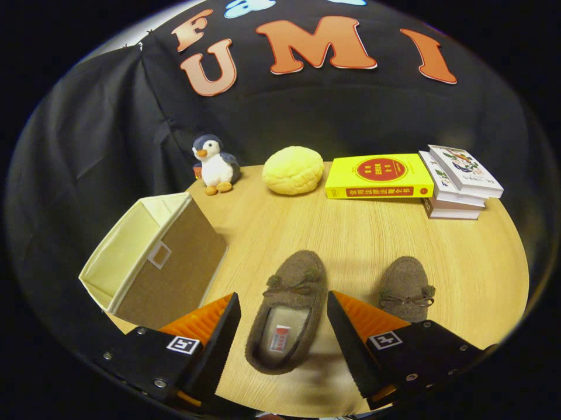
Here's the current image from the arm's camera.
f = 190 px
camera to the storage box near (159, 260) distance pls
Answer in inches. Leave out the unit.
8.7
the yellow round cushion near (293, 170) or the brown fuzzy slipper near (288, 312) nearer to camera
brown fuzzy slipper
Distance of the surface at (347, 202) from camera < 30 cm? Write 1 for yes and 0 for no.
0
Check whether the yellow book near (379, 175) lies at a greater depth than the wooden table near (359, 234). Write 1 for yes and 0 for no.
1
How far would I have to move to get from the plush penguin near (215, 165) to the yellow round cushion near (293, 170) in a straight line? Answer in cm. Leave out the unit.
27.8
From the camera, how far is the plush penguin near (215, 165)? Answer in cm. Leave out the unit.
58.3
